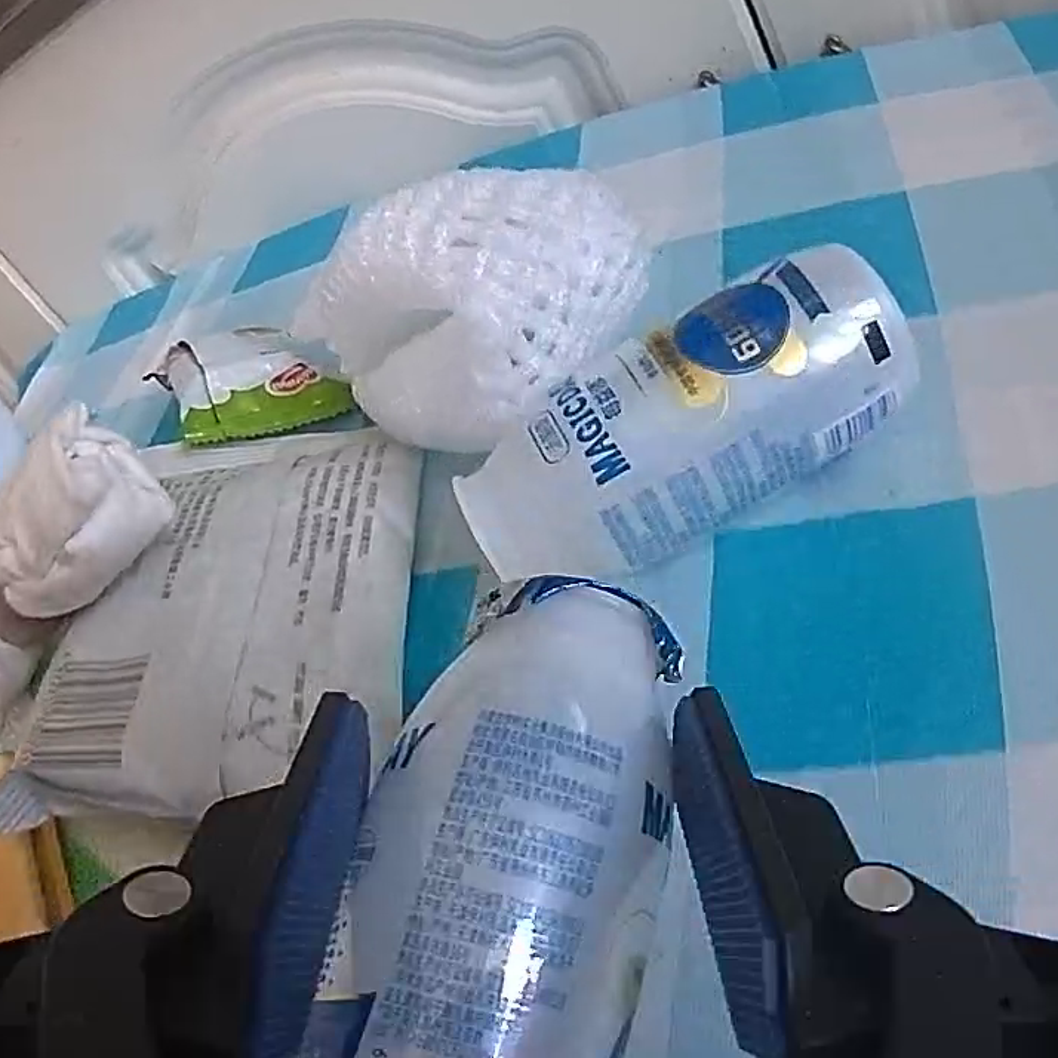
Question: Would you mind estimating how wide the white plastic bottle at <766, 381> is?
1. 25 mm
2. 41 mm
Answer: 2

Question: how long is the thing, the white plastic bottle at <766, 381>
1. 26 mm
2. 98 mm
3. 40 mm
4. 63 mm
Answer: 2

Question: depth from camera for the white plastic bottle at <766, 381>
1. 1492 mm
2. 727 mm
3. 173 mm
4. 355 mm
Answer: 3

